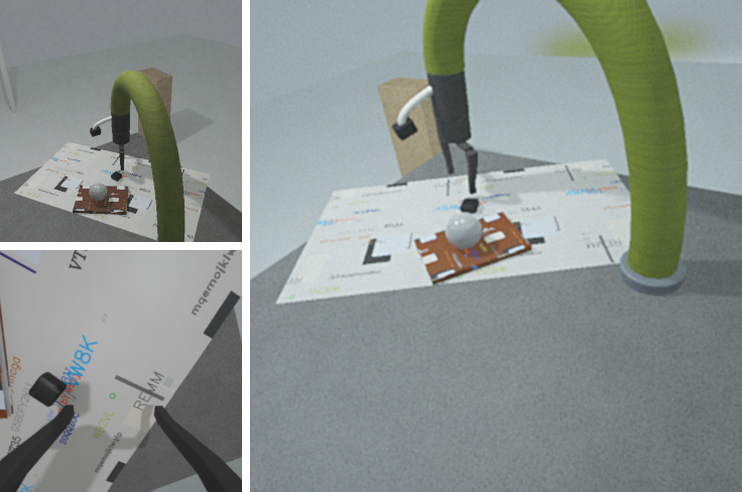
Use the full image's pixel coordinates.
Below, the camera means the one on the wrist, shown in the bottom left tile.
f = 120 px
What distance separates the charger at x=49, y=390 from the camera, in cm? 13.3
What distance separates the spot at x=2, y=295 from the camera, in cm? 12.2
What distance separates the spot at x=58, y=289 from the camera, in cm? 12.4
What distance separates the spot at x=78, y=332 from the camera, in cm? 13.7
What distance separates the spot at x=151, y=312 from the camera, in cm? 13.5
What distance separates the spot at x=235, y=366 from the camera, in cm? 15.9
